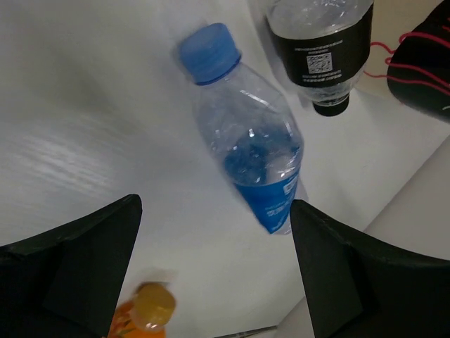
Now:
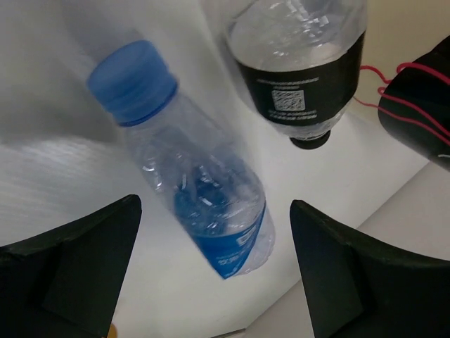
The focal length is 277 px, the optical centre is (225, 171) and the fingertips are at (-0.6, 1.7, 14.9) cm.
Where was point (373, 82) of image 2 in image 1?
[380, 55]
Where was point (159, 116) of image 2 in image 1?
[226, 79]
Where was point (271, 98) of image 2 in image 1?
[306, 63]
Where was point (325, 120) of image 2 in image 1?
[348, 79]
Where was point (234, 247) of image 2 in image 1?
[280, 196]
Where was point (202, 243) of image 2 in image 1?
[250, 195]
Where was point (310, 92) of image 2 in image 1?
[336, 54]
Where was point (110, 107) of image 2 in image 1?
[192, 69]
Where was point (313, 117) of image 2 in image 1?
[339, 76]
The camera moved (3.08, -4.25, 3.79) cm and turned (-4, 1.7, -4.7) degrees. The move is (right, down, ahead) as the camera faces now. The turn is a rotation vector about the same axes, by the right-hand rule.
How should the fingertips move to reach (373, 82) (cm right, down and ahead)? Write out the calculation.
Same point in image 1: (380, 55)
Lens distortion: small
With the camera's turn undone = (380, 55) rotated by (4, -1.7, 4.7) degrees = (384, 47)
Parallax in y = 47 − 82 = -35 px
Pixels from centre = 47 − 171 = -124 px
Depth = (focal length × move down − pixels from centre × move ahead) ÷ parallax = (277 × (-4.25) − (-124) × 3.79) ÷ (-35) = (-1177.25 − (-469.96)) ÷ (-35) = -707.29 ÷ (-35) = 20.2 cm
Right of the camera ≈ 10.9 cm
Down from the camera ≈ -6.6 cm
Offset = (right, down, depth) − fingertips = (10.9, -6.6, 20.2) − (-0.6, 1.7, 14.9) = (11.5, -8.3, 5.3) cm
Between the fingers? no
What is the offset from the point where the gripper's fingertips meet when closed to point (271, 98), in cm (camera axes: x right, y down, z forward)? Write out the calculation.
Same point in image 1: (306, 63)
Lens distortion: small
With the camera's turn undone = (306, 63) rotated by (4, -1.7, 4.7) degrees = (309, 48)
Parallax in y = 48 − 98 = -50 px
Pixels from centre = 48 − 171 = -123 px
Depth = (focal length × move down − pixels from centre × move ahead) ÷ parallax = (277 × (-4.25) − (-123) × 3.79) ÷ (-50) = (-1177.25 − (-466.17)) ÷ (-50) = -711.08 ÷ (-50) = 14.2 cm
Right of the camera = (x − centre x) × depth ÷ focal length = (271 − 225) × 14.2 ÷ 277 = 2.4 cm
Down from the camera = (y − centre y) × depth ÷ focal length = (98 − 171) × 14.2 ÷ 277 = -3.7 cm
Offset = (right, down, depth) − fingertips = (2.4, -3.7, 14.2) − (-0.6, 1.7, 14.9) = (3.0, -5.4, -0.7) cm
Between the fingers? no
